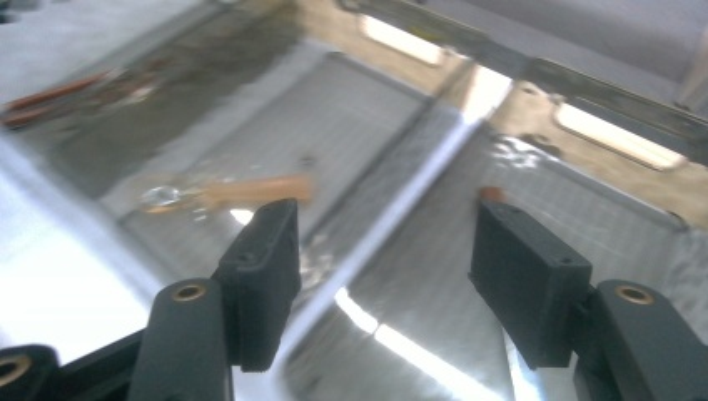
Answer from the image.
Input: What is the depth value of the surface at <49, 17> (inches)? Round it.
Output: 15 in
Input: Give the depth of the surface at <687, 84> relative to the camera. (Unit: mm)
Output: 1344 mm
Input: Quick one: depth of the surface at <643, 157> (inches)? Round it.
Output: 10 in
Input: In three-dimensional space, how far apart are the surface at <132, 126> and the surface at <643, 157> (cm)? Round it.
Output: 40 cm
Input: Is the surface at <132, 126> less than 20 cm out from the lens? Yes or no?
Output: No
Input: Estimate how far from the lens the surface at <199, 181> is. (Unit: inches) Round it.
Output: 11 in
